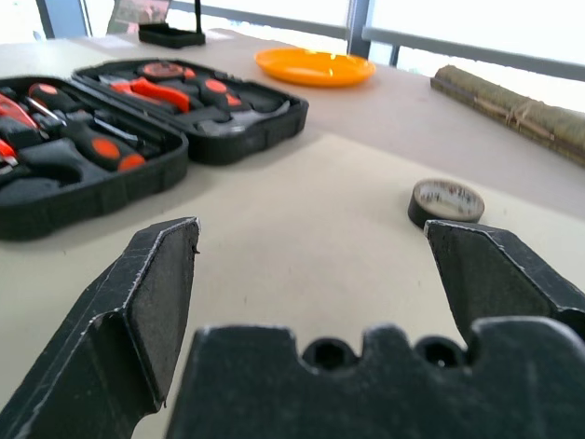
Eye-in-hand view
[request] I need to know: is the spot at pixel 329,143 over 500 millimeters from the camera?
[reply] No
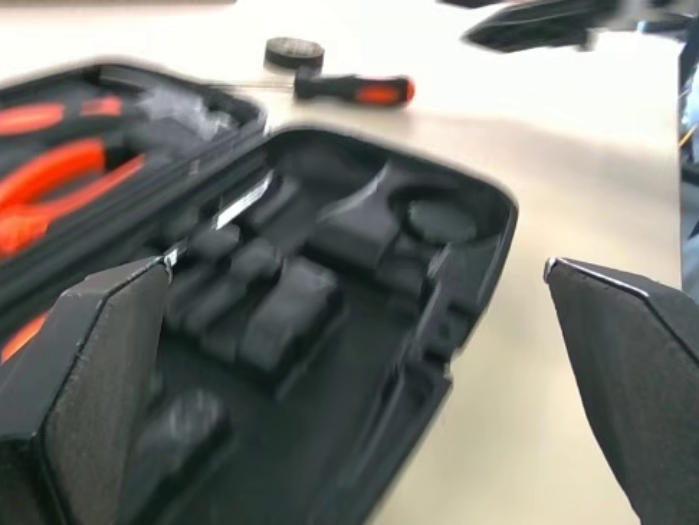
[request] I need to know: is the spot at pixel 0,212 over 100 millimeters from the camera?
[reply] Yes
